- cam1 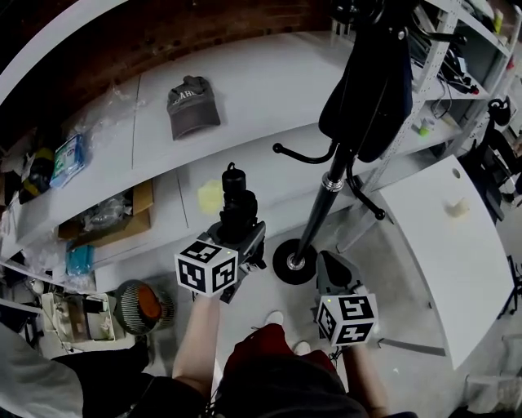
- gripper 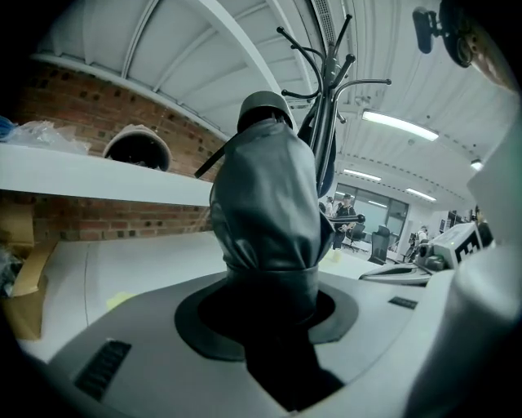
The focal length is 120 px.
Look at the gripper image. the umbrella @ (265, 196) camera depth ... 66 millimeters.
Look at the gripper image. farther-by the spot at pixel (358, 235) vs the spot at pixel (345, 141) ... 1602 millimeters.
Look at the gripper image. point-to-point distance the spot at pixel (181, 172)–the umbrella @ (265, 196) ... 930 millimeters.
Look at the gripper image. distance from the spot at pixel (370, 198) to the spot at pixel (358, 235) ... 1664 millimeters.
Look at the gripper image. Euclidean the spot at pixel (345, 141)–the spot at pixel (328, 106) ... 3229 millimeters.
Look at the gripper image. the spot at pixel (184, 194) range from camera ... 216 millimeters.
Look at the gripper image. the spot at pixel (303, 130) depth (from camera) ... 289 millimeters.
